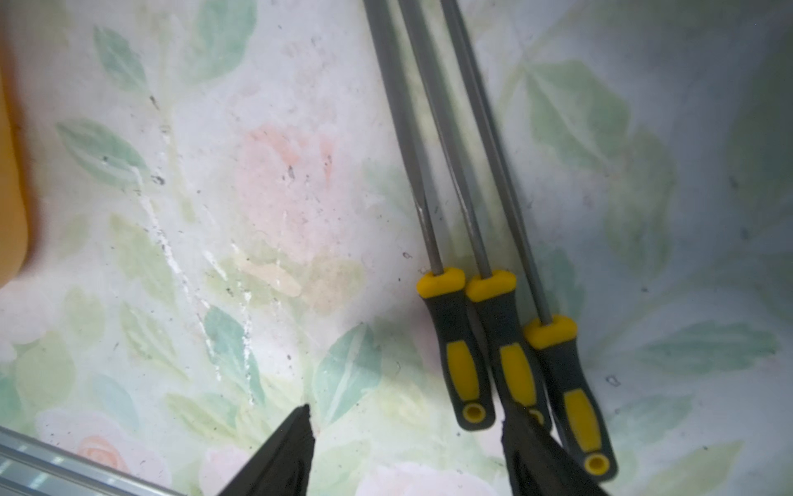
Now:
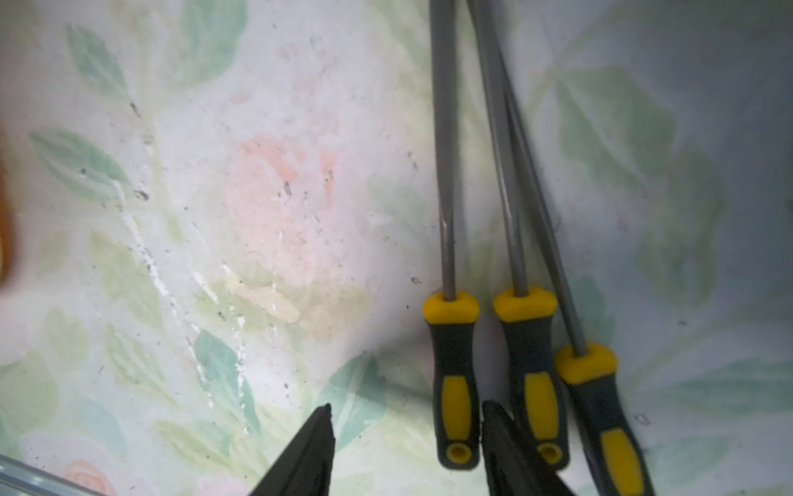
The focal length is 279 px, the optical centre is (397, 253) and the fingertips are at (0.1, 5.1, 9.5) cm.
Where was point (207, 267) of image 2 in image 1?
[218, 246]
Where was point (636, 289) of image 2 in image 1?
[602, 259]
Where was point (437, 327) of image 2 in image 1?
[430, 299]
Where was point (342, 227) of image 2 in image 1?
[340, 207]
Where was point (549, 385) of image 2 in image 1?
[522, 355]
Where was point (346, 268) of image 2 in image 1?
[344, 244]
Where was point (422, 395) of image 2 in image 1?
[414, 362]
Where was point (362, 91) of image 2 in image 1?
[357, 84]
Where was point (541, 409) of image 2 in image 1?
[518, 378]
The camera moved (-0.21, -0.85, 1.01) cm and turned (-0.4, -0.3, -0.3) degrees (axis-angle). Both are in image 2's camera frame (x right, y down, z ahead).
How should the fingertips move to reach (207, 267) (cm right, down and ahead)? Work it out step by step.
In image 1: (218, 246)
Lens distortion: small
Corrected for the turn = (218, 246) rotated by (0.4, 0.3, 0.3) degrees = (220, 243)
Parallax in y = 243 - 267 = -24 px
Pixels from centre = 243 - 253 = -10 px
Depth = (focal length × move down - pixels from centre × move ahead) / parallax = (279 × (-0.85) - (-10) × 1.01) / (-24) = (-237.15 - (-10.1)) / (-24) = -227.05 / (-24) = 9.5 cm
Right of the camera = (x - centre x) × depth / focal length = (207 - 397) × 9.5 / 279 = -6.5 cm
Down from the camera = (y - centre y) × depth / focal length = (267 - 253) × 9.5 / 279 = 0.5 cm
From the fingertips = (right, down, depth) - fingertips = (-6.5, 0.5, 9.5) - (0.1, 5.1, 9.5) = (-6.6, -4.6, 0.0) cm
If I closed now, would that point be between the fingertips? no
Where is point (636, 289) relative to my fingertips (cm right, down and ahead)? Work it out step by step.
In image 1: (602, 259)
Lens distortion: small
Corrected for the turn = (602, 259) rotated by (0.4, 0.3, 0.3) degrees = (604, 258)
Parallax in x = 604 - 636 = -32 px
Pixels from centre = 604 - 397 = 207 px
Depth = (focal length × move right - pixels from centre × move ahead) / parallax = (279 × (-0.21) - 207 × 1.01) / (-32) = (-58.59 - 209.07) / (-32) = -267.66 / (-32) = 8.4 cm
Right of the camera = (x - centre x) × depth / focal length = (636 - 397) × 8.4 / 279 = 7.2 cm
Down from the camera = (y - centre y) × depth / focal length = (289 - 253) × 8.4 / 279 = 1.1 cm
From the fingertips = (right, down, depth) - fingertips = (7.2, 1.1, 8.4) - (0.1, 5.1, 9.5) = (7.1, -4.0, -1.1) cm
If I closed now, would that point be between the fingertips? no
